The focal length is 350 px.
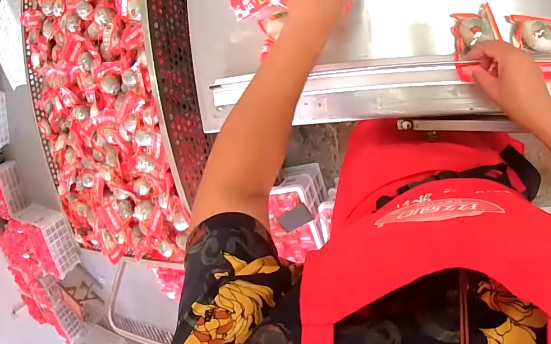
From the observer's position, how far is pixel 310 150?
1.533m

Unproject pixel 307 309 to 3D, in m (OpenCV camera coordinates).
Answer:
(0.019, 0.102, 0.244)

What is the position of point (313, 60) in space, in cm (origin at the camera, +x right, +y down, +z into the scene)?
(4.0, -13.0, 38.8)

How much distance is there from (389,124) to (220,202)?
1.316 feet

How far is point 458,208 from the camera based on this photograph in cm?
25.7

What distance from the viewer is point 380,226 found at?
282mm

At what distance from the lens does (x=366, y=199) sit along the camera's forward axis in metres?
0.457

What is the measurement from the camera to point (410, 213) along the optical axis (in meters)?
0.279

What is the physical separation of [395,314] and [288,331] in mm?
79

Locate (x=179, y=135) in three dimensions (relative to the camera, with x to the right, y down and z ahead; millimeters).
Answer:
(-231, -81, 792)

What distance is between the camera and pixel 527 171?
16.83 inches

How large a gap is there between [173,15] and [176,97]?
0.200 m

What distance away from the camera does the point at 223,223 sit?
13.19 inches

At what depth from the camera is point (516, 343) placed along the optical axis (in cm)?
16.3

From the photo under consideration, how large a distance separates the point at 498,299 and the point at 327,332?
0.124 m

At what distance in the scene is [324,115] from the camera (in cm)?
59.9
